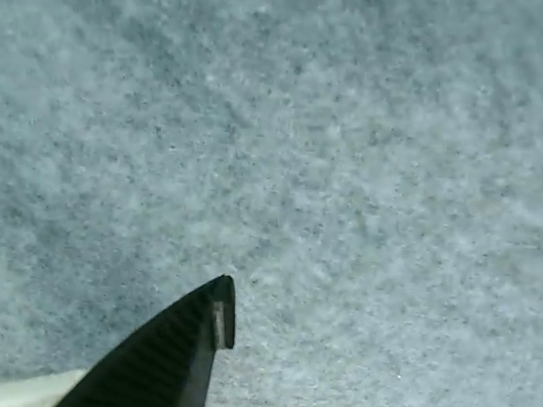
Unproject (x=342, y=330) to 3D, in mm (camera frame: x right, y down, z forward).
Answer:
(29, 52, 185)

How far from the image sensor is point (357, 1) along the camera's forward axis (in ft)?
0.419

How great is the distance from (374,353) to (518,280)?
0.207ft

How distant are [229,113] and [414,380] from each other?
139 mm

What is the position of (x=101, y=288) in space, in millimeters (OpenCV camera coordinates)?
(-68, 34, 183)

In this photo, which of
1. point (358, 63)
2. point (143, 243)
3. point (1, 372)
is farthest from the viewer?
point (1, 372)

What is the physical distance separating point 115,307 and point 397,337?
115 mm

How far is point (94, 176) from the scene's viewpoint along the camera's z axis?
0.523 feet

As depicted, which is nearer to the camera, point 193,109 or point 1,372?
point 193,109

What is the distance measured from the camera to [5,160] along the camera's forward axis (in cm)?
15.8

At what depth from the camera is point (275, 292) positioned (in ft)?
0.583

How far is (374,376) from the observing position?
0.197 m

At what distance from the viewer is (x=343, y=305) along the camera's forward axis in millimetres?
179

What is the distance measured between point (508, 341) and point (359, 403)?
6.9 cm

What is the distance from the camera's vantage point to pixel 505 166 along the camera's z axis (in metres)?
0.148

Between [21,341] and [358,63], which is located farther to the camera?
[21,341]

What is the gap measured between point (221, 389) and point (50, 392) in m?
0.075

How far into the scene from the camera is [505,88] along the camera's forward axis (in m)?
0.136

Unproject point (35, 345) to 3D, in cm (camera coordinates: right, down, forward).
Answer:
(-10.2, 6.1, 19.9)

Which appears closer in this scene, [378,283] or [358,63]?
[358,63]

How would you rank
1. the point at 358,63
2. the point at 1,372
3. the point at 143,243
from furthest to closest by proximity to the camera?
the point at 1,372
the point at 143,243
the point at 358,63

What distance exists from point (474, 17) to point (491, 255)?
0.082m

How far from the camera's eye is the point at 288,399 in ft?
0.675
